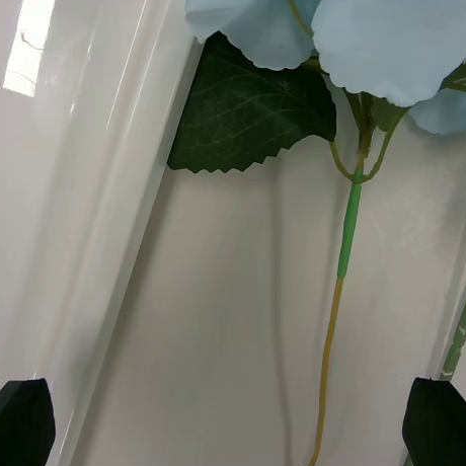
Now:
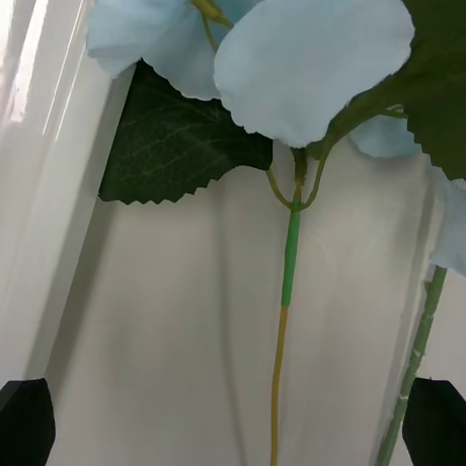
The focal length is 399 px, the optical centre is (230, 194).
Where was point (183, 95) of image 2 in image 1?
[255, 65]
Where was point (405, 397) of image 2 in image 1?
[448, 374]
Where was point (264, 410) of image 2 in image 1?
[311, 381]
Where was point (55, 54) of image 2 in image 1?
[125, 25]
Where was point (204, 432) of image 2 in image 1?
[252, 399]
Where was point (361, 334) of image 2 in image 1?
[407, 311]
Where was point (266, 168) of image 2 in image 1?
[332, 140]
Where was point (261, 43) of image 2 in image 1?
[362, 5]
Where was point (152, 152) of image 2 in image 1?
[222, 121]
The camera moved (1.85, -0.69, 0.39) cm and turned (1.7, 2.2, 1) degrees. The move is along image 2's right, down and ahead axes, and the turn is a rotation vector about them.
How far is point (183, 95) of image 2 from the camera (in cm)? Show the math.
Same point in image 1: (255, 65)
Lens distortion: small
Without the rotation = (255, 65) rotated by (-1.7, -2.2, -1) degrees = (237, 78)
Shift in x = 237 − 183 = 54 px
Pixels from centre = 237 − 230 = 7 px
Depth = (focal length × move right − pixels from centre × move ahead) ÷ shift = (399 × 1.85 − 7 × 0.39) ÷ 54 = (738.15 − 2.73) ÷ 54 = 735.42 ÷ 54 = 13.6 cm
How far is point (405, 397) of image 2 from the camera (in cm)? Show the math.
Same point in image 1: (448, 374)
Lens distortion: small
Without the rotation = (448, 374) rotated by (-1.7, -2.2, -1) degrees = (434, 381)
Shift in x = 434 − 405 = 29 px
Pixels from centre = 434 − 230 = 204 px
Depth = (focal length × move right − pixels from centre × move ahead) ÷ shift = (399 × 1.85 − 204 × 0.39) ÷ 29 = (738.15 − 79.56) ÷ 29 = 658.59 ÷ 29 = 22.7 cm
